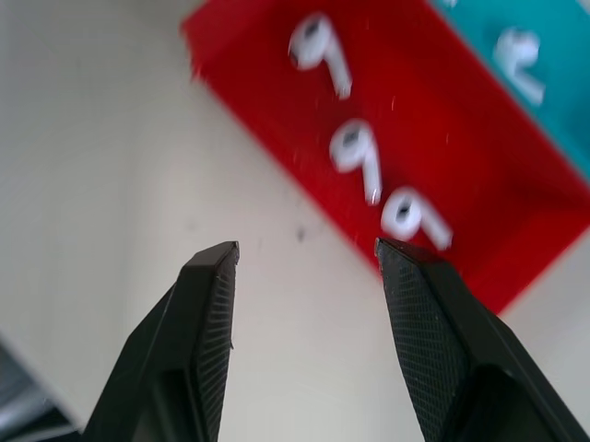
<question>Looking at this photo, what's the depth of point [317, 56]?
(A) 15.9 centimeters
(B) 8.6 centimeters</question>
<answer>A</answer>
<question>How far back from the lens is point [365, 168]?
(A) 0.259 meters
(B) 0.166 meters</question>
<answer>B</answer>
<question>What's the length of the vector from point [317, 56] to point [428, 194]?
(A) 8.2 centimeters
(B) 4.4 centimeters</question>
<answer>A</answer>
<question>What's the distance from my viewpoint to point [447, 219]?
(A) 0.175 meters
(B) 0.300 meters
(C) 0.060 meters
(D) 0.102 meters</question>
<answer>A</answer>
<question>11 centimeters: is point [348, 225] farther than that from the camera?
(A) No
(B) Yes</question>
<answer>B</answer>
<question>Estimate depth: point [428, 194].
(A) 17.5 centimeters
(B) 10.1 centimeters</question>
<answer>A</answer>
